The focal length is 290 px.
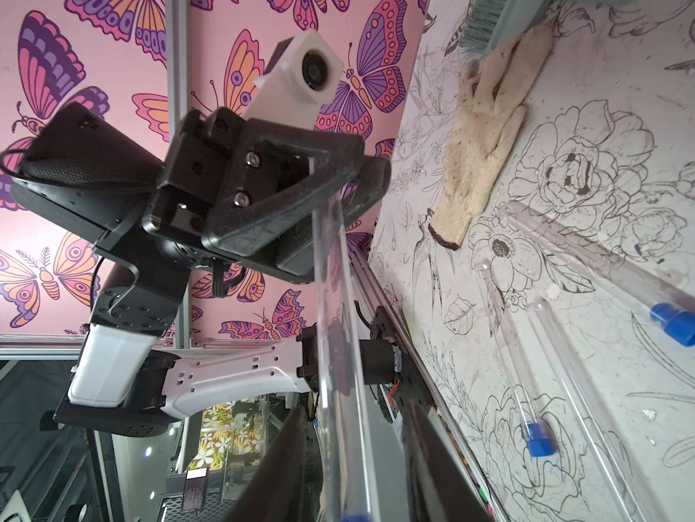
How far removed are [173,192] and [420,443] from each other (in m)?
0.15

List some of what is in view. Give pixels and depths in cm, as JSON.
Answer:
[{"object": "test tube", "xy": [338, 317], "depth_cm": 10.2}]

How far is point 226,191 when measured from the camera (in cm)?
14.4

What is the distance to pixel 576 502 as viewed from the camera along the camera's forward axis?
206mm

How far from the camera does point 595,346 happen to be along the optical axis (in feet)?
0.66

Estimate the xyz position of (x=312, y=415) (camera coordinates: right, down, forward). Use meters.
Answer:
(-0.118, 0.485, 1.004)

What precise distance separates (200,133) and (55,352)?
80.3 cm

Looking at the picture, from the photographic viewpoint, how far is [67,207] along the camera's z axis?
0.619 ft

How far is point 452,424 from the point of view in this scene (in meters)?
0.34

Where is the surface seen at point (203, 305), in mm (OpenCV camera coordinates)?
(-346, 99, 716)

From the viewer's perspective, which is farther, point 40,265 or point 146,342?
point 40,265

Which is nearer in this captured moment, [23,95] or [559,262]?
[559,262]

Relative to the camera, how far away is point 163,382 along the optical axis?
39.0 cm

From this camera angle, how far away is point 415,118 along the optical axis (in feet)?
1.57

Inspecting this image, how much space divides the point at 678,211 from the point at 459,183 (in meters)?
0.20

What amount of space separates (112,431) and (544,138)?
1.797 feet

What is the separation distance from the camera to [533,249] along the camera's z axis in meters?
0.25
